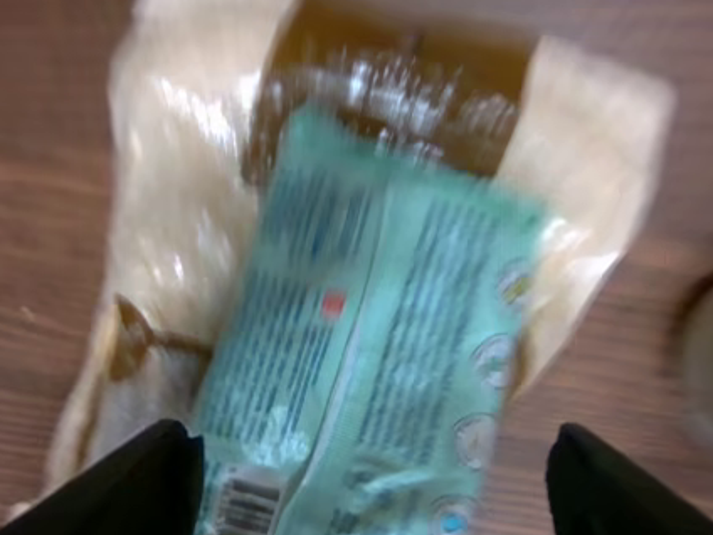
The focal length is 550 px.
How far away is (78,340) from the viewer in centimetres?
17.7

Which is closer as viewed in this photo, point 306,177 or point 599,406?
point 306,177

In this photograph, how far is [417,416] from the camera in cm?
12.8

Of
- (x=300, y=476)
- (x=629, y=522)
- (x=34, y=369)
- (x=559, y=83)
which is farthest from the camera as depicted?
(x=34, y=369)

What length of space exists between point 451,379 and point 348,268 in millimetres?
36

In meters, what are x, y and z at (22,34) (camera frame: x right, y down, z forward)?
(-0.101, -0.071, 0.164)

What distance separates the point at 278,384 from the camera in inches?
5.08

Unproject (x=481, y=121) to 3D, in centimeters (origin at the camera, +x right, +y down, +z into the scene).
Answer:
(3.4, -3.9, 14.6)

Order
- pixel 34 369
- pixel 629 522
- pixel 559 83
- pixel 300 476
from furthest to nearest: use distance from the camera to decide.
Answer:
pixel 34 369
pixel 559 83
pixel 300 476
pixel 629 522

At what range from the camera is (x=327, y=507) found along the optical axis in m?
0.126

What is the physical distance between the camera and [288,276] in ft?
0.430

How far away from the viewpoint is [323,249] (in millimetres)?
132

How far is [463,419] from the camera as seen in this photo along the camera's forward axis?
12.8 cm

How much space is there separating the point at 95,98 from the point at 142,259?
59 mm

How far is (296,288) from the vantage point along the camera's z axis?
131 millimetres

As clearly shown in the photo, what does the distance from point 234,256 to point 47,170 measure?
75 mm

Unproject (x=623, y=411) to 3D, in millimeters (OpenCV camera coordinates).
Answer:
(84, 45, 171)

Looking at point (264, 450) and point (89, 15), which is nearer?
point (264, 450)

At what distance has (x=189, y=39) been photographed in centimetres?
14.7

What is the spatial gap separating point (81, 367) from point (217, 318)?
7.0cm

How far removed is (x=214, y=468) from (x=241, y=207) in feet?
0.214

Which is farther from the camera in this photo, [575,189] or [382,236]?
[575,189]

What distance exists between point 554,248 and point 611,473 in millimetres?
93
